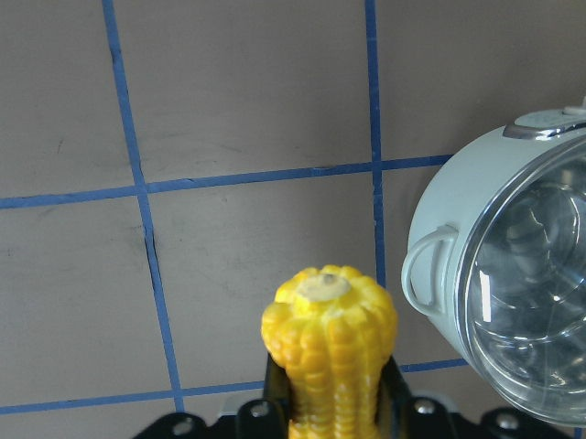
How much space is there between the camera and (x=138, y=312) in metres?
0.459

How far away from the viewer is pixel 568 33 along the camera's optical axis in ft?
1.350

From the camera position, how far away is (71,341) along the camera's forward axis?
0.463 meters

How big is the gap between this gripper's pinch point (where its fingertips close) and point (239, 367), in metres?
0.347

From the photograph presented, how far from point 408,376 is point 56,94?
479 mm

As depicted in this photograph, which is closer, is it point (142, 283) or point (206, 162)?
point (206, 162)

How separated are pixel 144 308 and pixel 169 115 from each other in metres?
0.207

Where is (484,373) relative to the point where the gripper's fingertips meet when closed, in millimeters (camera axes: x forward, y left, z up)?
(183, -141, -68)

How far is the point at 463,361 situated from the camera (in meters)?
0.492

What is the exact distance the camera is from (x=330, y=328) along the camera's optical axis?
0.127 m

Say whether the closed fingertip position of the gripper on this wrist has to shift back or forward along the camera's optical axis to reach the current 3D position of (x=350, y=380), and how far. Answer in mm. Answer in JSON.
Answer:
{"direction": "back", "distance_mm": 33}

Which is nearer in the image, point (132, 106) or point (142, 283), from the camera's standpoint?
point (132, 106)

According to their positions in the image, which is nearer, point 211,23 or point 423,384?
point 211,23

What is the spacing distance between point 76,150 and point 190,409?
0.313 m

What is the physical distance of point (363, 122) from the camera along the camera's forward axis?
42.2 cm

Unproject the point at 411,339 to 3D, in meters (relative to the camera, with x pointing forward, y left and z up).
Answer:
(0.482, -0.130, -0.138)

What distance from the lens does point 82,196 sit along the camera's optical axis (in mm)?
426

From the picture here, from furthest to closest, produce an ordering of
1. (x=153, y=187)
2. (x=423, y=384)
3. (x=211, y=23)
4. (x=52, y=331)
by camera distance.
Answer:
(x=423, y=384), (x=52, y=331), (x=153, y=187), (x=211, y=23)

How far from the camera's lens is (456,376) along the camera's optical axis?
497 millimetres

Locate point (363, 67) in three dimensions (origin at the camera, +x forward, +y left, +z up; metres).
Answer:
(0.410, -0.065, 0.147)

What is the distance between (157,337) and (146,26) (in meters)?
0.319

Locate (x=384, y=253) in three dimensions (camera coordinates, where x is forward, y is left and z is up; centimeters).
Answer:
(45.6, -9.4, -3.8)

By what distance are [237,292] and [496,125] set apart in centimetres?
32.0

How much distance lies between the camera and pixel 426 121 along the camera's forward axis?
425 millimetres

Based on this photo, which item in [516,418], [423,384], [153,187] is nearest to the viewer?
[516,418]

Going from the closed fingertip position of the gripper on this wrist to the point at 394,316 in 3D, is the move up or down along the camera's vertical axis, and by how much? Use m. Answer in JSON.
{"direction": "up", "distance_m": 0.026}

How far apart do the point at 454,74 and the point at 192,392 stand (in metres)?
0.444
